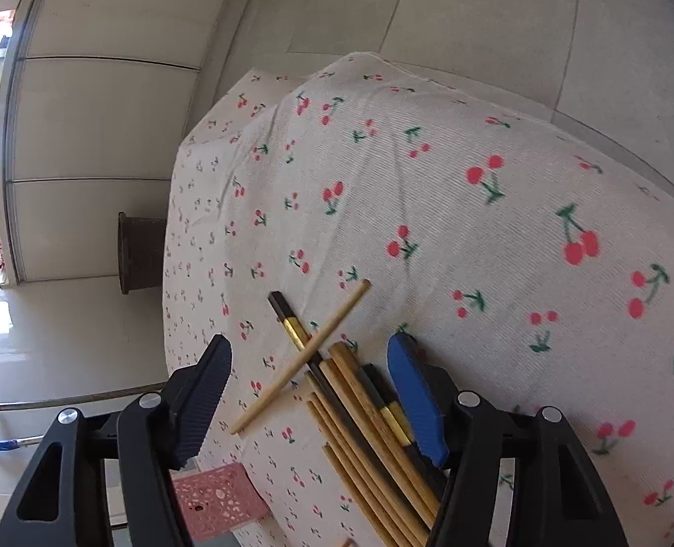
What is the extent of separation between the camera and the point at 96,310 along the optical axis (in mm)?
794

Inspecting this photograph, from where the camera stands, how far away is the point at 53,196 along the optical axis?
64.0cm

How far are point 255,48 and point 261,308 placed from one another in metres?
0.84

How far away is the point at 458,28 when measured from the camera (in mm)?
295

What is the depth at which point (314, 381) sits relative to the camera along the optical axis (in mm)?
149

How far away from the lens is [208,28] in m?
0.67

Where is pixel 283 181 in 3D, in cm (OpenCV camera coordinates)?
(-3.0, -5.2, 16.4)

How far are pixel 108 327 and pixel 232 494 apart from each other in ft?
2.74

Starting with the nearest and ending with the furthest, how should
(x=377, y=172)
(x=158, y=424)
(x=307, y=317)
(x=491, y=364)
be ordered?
(x=158, y=424), (x=491, y=364), (x=377, y=172), (x=307, y=317)

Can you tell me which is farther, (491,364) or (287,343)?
(287,343)

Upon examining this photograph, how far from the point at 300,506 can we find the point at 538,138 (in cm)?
25.9

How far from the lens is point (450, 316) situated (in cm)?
9.9

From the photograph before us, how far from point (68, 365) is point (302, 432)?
2.864ft

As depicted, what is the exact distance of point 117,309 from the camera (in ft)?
2.78

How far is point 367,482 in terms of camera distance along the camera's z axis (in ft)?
0.41

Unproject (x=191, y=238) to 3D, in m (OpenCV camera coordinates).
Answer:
(-0.139, -0.033, 0.266)

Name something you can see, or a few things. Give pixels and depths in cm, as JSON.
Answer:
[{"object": "cherry-print cloth", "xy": [464, 195], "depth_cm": 9.1}]

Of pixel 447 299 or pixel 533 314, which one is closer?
pixel 533 314
